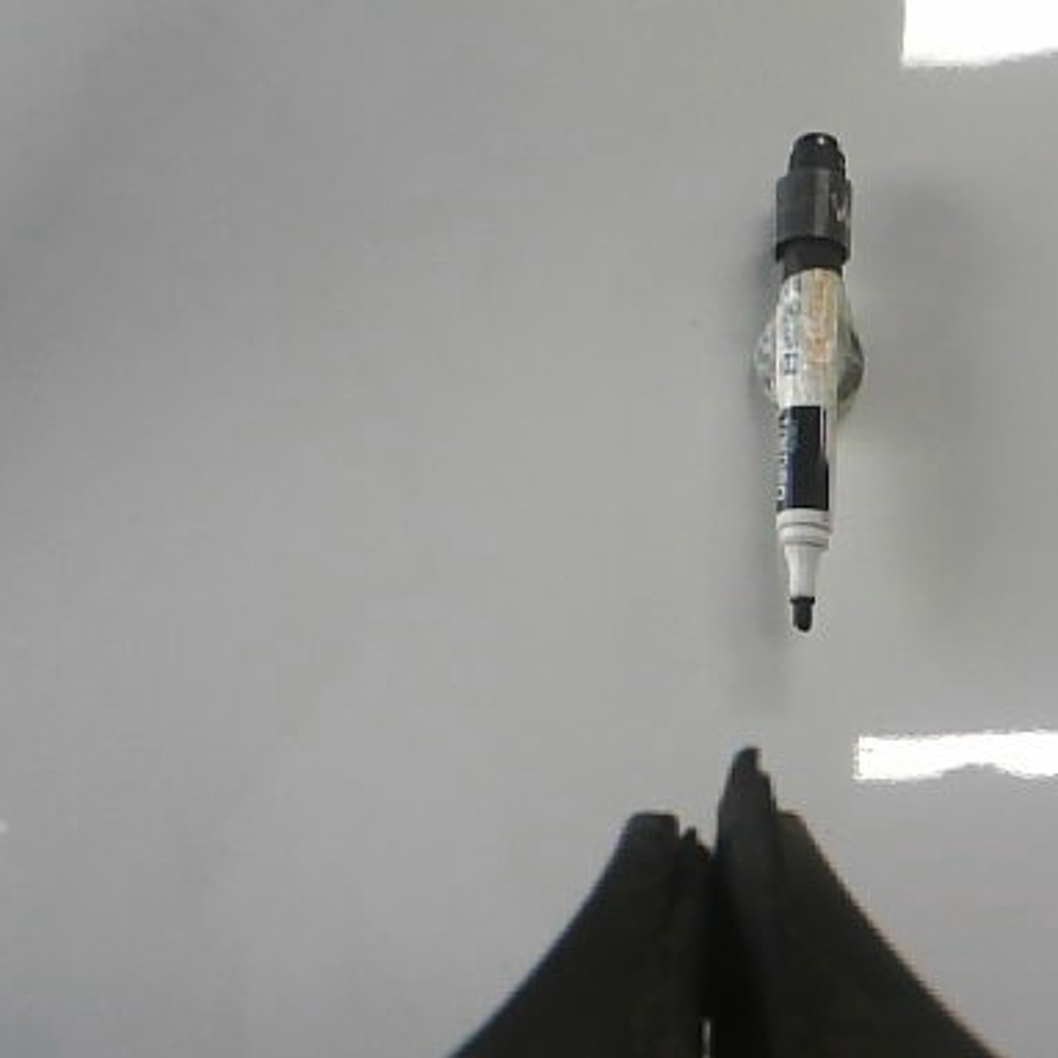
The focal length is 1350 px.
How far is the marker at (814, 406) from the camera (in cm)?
36.5
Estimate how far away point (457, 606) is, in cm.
37.0
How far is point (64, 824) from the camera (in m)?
0.36
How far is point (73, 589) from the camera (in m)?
0.37
